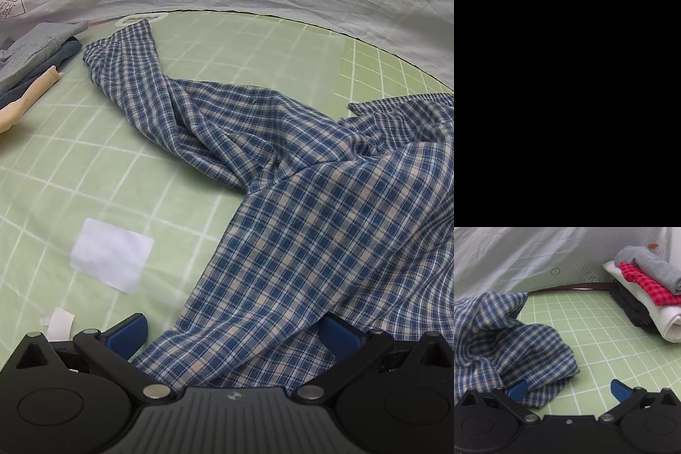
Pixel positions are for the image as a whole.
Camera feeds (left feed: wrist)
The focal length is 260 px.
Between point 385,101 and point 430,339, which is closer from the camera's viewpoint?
point 430,339

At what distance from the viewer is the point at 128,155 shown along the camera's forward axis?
189 millimetres

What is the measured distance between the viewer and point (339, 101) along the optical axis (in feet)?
0.697

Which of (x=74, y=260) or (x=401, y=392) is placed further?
(x=74, y=260)

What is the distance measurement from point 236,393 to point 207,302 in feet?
0.268

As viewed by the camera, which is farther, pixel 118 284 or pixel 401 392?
pixel 118 284

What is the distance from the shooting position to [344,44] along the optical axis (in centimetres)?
26.7

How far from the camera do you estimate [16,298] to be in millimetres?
148

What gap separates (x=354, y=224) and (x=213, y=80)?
188mm

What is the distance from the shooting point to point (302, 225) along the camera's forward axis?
0.135 m

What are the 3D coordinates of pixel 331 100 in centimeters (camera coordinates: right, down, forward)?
(9.5, -12.1, 21.2)

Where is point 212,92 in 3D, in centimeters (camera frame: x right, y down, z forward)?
(-1.3, -11.2, 19.8)

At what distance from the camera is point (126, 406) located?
0.162 feet

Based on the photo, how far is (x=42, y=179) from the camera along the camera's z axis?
0.612ft

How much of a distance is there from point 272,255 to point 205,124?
0.103 m

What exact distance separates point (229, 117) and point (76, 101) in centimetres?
17.3

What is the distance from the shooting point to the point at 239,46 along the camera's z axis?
24.9 centimetres

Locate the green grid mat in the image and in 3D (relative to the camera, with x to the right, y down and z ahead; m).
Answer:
[60, 167], at (-0.143, -0.054, 0.190)
